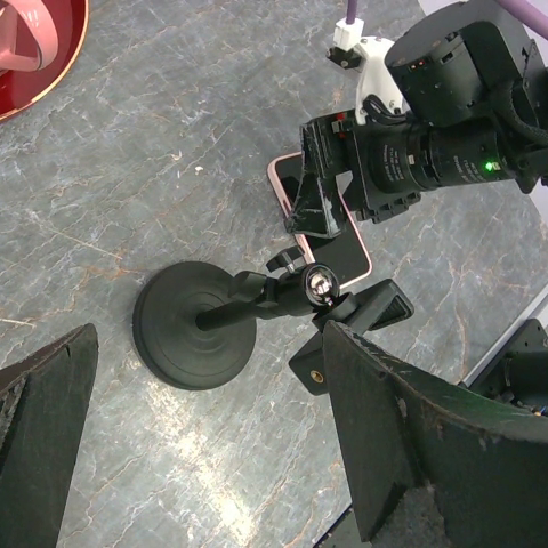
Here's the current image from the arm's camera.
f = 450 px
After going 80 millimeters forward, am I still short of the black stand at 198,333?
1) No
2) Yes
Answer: 2
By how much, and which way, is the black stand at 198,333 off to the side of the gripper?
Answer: left: 12 millimeters
